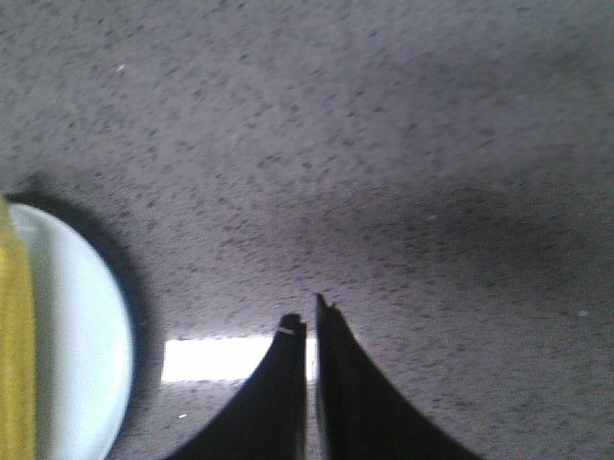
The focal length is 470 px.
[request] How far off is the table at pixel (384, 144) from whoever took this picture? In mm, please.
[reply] 265mm
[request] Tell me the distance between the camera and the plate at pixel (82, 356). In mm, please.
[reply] 280mm
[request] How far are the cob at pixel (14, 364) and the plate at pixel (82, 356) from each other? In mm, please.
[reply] 34mm
